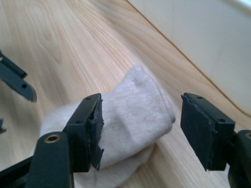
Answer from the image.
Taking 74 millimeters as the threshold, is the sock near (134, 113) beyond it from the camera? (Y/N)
Y

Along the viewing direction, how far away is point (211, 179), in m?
It's roughly 0.113 meters from the lens.

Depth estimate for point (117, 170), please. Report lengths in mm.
115 millimeters or so.

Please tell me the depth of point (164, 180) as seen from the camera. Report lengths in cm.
That's 11.7 centimeters.

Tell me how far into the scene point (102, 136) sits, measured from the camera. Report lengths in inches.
Maybe 3.7 inches.

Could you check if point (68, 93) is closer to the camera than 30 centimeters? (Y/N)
Y

